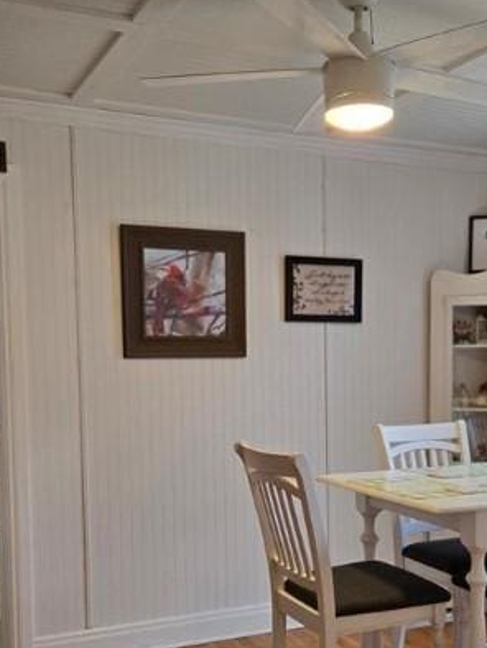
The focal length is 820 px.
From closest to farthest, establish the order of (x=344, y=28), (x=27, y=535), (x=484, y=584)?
(x=484, y=584) < (x=344, y=28) < (x=27, y=535)

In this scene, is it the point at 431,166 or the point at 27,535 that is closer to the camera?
the point at 27,535

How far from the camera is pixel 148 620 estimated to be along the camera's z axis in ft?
11.7

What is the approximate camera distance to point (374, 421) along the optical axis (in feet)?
13.6

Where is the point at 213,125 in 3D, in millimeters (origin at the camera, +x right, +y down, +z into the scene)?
(-129, -867, 3799)

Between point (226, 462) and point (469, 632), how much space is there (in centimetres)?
172

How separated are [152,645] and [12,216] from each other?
6.35ft

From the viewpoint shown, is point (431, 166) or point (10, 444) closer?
point (10, 444)

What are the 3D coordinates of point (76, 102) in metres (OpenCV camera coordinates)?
(-0.67, -0.88, 3.50)

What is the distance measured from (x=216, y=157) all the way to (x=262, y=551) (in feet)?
6.04

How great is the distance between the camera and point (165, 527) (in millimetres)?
3646

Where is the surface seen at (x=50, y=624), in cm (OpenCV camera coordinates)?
(-82, 127, 341)

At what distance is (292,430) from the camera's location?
3928mm

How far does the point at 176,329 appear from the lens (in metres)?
3.71

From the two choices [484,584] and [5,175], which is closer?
[484,584]

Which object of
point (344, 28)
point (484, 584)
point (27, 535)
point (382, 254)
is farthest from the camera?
point (382, 254)

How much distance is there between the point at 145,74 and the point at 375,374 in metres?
1.81

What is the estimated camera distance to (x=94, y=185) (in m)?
3.62

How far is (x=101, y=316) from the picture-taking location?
11.8ft

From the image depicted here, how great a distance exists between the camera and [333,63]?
237cm

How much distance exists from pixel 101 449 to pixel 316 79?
5.73 ft

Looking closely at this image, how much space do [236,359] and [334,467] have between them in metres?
0.76

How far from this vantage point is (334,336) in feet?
13.3
